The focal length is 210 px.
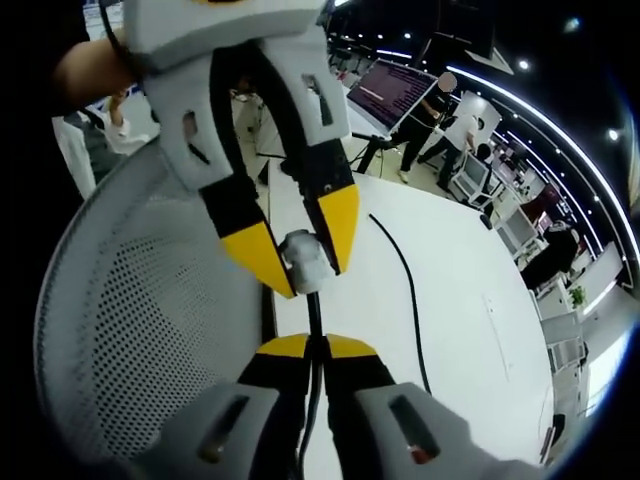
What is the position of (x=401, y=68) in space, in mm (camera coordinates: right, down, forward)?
(267, -569, 477)

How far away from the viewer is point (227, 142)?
7.3 cm

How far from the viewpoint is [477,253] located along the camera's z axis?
61.0 centimetres

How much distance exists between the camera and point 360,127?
19.88 inches

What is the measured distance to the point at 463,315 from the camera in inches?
15.60

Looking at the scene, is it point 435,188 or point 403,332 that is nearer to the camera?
point 403,332

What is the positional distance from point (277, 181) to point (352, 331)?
1.164ft

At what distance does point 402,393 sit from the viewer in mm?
53

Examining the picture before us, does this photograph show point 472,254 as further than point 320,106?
Yes

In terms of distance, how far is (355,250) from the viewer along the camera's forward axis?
0.411m

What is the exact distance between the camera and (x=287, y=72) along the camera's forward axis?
6.8 centimetres

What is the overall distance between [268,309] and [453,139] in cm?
380.0

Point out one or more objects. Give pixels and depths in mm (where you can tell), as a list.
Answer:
- cable (315, 311)
- loose black lead (410, 281): 405 mm
- gland (302, 262): 99 mm

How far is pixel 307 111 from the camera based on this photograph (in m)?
0.077

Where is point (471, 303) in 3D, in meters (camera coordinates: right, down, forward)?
(0.397, 0.163, 0.432)

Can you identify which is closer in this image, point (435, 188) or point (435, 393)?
point (435, 393)

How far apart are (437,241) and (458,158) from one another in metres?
3.302

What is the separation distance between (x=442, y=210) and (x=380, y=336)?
603 millimetres
